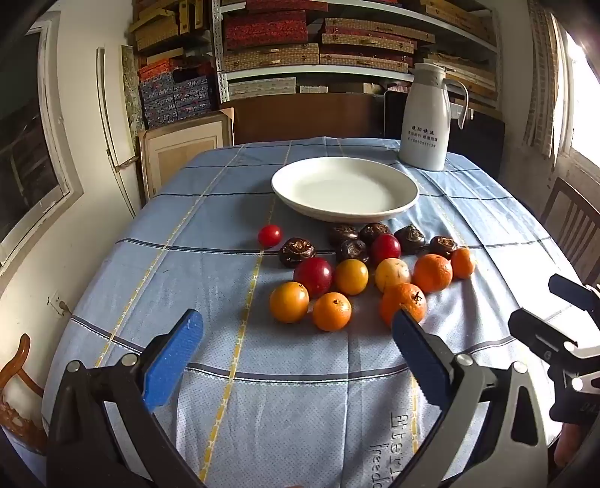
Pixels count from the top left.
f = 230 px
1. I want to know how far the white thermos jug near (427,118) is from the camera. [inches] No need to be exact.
About 18 inches.
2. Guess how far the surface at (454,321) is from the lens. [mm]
Estimated at 196 millimetres.
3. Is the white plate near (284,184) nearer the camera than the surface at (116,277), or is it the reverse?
Looks like the surface at (116,277).
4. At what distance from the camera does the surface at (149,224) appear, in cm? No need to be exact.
Around 37 centimetres.
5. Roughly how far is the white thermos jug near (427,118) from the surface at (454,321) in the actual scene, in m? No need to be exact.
Roughly 0.50 metres.
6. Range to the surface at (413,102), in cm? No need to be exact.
45 centimetres, roughly.
